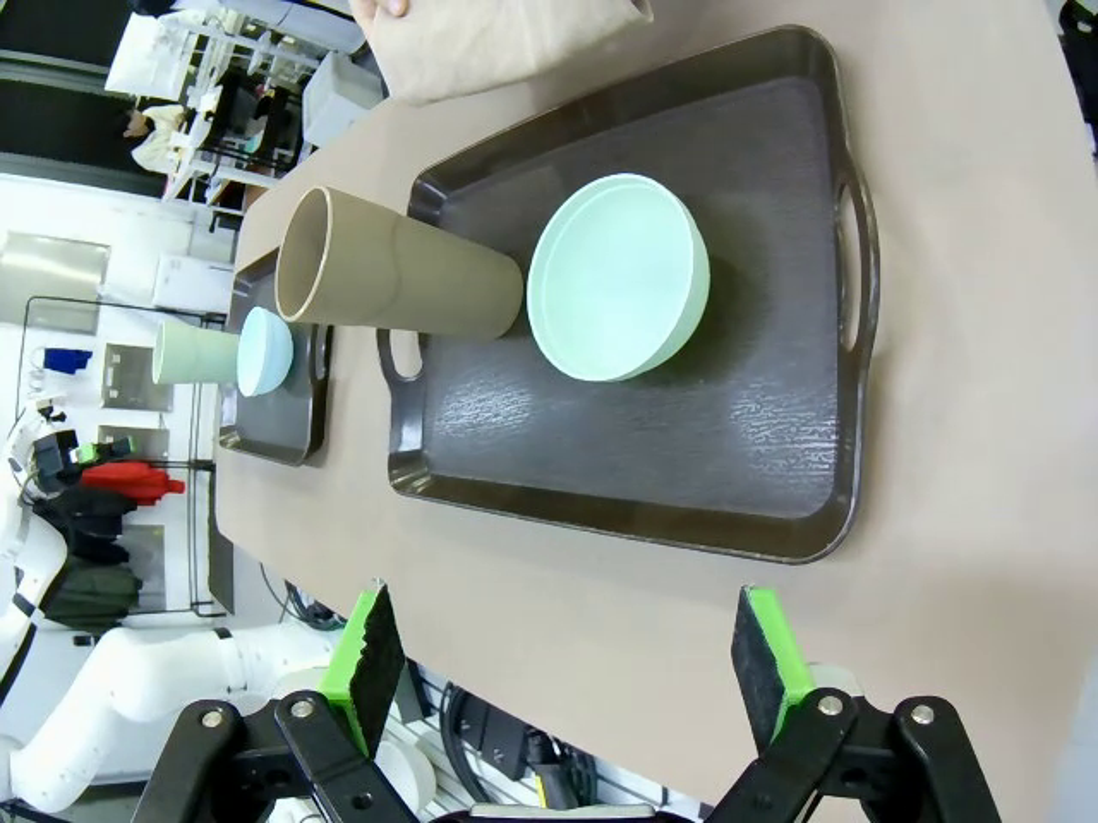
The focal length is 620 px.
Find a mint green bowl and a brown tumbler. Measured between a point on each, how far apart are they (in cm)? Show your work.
Mint green bowl: pixel (618, 276), depth ~ 37.2 cm
Brown tumbler: pixel (397, 264), depth ~ 36.9 cm
Difference across the image ~ 13.7 cm
Depth difference = 37.2 - 36.9 = 0.3 cm
Total distance = sqrt(difference across the image**2 + depth difference**2) = sqrt(13.7**2 + 0.3**2) = 13.7 cm
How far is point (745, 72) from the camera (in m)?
0.318
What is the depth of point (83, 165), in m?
2.746
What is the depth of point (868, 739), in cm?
8.6
